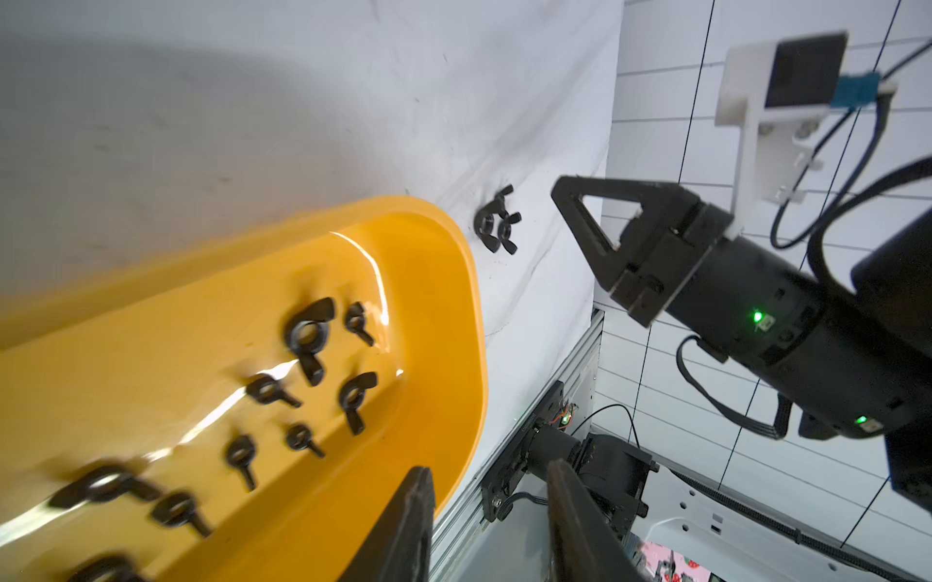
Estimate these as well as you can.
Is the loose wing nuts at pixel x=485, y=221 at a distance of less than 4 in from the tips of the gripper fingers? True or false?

False

